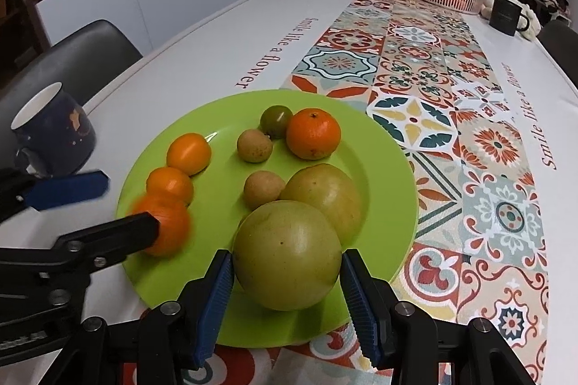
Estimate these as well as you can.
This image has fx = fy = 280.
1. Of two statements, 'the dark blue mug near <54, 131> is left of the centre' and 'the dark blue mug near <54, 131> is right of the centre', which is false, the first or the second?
the second
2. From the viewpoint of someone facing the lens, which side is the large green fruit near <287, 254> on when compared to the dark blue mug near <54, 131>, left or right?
left
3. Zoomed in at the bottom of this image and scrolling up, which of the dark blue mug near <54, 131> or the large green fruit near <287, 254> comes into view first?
the large green fruit
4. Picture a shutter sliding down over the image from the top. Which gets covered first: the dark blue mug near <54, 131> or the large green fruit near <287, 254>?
the dark blue mug
